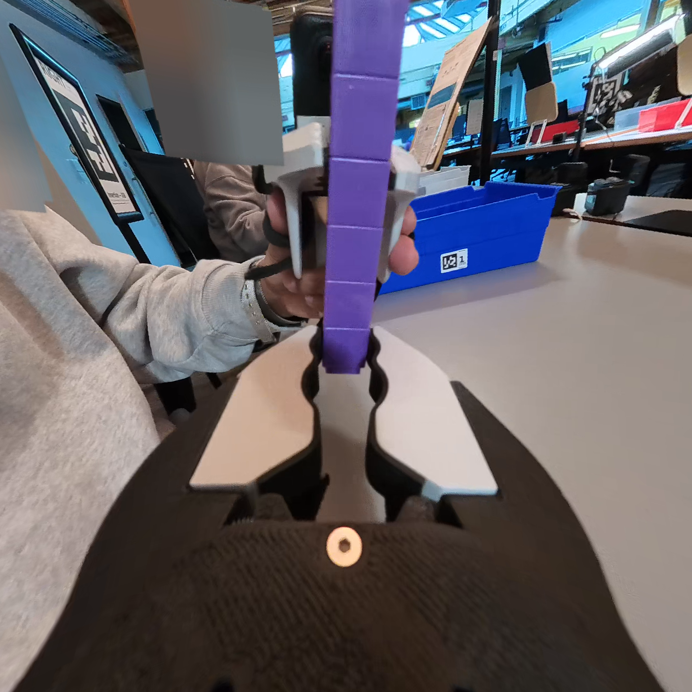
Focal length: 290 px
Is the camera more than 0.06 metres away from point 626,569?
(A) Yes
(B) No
A
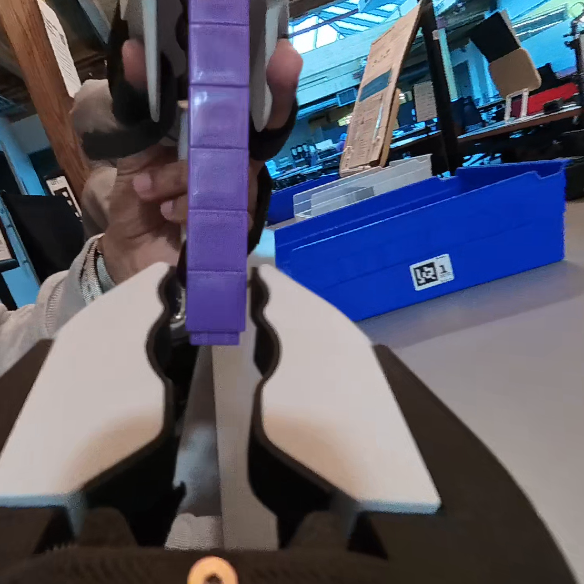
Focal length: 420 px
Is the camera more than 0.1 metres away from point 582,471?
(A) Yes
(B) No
A
